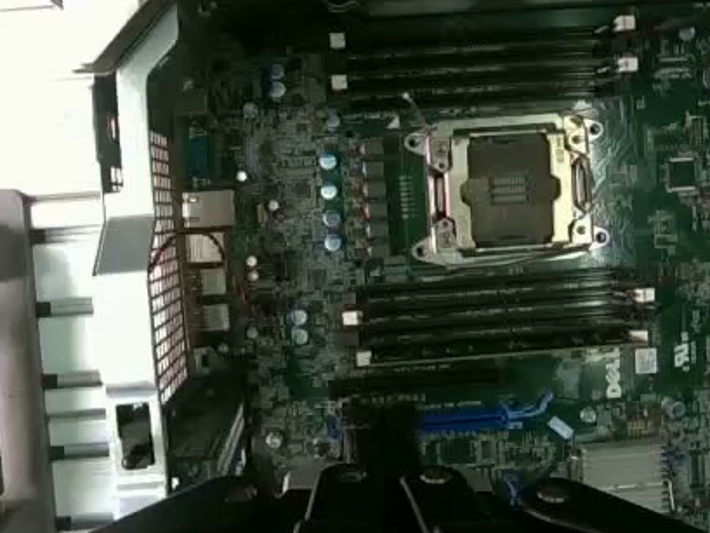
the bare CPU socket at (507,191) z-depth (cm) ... 35.0
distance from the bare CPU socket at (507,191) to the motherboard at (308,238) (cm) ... 10.5
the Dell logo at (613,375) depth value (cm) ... 36.4
